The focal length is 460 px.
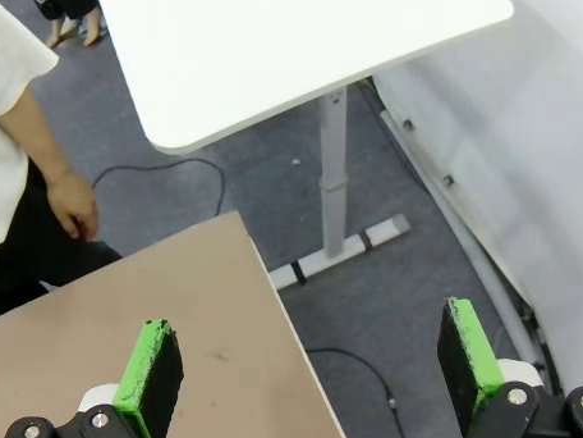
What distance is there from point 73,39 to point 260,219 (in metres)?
1.48

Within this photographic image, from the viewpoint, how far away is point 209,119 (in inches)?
20.67

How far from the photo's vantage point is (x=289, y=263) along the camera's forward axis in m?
1.40

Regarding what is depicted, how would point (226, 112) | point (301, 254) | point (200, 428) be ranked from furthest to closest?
point (301, 254)
point (226, 112)
point (200, 428)

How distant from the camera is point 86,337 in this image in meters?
0.41

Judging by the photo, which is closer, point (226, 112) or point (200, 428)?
point (200, 428)

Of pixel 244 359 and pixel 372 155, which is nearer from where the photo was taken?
pixel 244 359

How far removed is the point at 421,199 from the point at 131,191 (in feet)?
3.34

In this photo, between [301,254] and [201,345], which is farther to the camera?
[301,254]

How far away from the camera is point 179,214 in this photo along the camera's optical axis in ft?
4.95

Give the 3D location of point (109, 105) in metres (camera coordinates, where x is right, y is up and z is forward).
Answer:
(-0.753, 0.470, 1.783)

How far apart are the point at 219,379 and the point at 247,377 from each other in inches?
0.97

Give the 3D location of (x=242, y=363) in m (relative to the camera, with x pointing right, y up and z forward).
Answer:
(-0.042, -0.125, 0.387)

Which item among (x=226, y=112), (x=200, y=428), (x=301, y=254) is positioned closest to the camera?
(x=200, y=428)

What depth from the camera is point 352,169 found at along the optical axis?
164.1cm

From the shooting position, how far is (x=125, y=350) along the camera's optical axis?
398 millimetres

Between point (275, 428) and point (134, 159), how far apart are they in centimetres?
144.3

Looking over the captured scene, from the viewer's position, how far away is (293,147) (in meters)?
1.61

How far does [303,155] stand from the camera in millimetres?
1587

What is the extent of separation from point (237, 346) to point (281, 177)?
1183mm

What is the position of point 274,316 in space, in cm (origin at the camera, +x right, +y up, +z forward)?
(-1.5, -8.7, 40.8)

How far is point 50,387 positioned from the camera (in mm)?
380

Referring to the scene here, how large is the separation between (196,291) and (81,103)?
1700 millimetres
